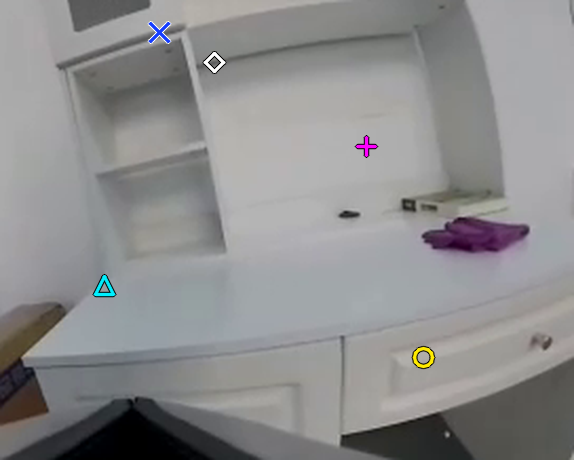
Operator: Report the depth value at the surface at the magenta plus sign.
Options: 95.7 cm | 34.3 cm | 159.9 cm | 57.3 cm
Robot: 95.7 cm
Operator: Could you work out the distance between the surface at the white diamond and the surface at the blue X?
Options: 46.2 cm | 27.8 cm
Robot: 27.8 cm
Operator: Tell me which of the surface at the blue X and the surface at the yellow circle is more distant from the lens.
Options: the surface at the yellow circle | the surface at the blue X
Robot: the surface at the blue X
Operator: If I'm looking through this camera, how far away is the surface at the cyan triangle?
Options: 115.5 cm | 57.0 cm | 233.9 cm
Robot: 57.0 cm
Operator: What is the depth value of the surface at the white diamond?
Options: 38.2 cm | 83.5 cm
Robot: 83.5 cm
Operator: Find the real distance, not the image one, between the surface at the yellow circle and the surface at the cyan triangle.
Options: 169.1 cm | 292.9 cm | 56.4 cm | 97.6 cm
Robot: 56.4 cm
